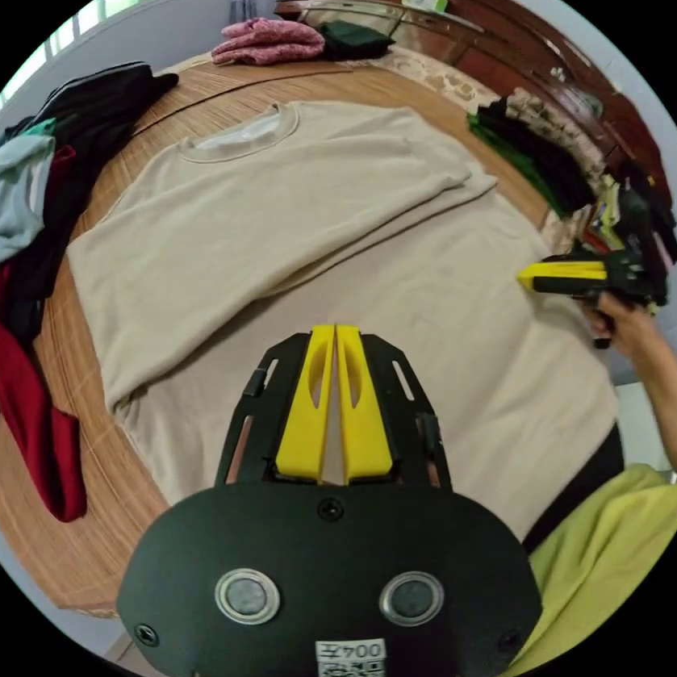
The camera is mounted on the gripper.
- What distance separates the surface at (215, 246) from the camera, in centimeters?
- Approx. 17.1 centimeters
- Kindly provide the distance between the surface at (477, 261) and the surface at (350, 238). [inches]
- Approx. 6.1 inches
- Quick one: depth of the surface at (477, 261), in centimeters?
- Approx. 22.7 centimeters
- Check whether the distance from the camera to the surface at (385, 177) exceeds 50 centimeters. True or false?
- False
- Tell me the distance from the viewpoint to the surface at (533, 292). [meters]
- Approx. 0.225 meters
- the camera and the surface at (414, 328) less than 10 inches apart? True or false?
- True
